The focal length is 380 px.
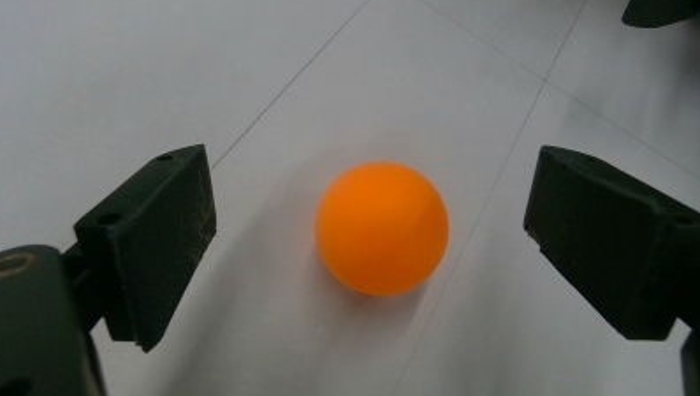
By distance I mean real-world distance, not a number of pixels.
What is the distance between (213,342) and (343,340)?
4.0 cm

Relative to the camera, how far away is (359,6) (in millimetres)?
176

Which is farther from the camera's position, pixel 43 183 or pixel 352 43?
pixel 352 43

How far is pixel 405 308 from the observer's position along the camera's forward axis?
12.9cm

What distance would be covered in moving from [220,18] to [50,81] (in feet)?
0.217

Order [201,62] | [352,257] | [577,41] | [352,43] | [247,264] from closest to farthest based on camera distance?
[352,257], [247,264], [201,62], [352,43], [577,41]

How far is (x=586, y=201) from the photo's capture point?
0.079 meters

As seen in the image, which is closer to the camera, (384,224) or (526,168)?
(384,224)

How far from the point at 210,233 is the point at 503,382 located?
0.349 ft

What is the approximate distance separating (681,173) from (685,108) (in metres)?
0.044

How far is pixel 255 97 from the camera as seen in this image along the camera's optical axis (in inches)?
5.76

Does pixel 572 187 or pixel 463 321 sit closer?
pixel 572 187

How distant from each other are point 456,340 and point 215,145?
4.24 inches

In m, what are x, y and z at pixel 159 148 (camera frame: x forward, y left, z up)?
(0.131, 0.066, 0.017)

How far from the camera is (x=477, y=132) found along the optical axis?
0.164 m

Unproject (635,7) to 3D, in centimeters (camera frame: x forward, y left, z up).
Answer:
(15.2, -11.4, 7.6)

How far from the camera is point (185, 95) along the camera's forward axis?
0.459ft

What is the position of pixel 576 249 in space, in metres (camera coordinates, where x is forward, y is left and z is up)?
(0.083, -0.049, -0.011)

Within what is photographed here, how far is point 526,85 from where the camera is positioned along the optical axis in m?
0.181

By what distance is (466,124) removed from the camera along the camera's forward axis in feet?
0.540

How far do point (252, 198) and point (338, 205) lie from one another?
0.135ft

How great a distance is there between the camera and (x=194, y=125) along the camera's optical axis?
0.137 meters

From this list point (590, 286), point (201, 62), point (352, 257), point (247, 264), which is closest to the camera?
point (590, 286)
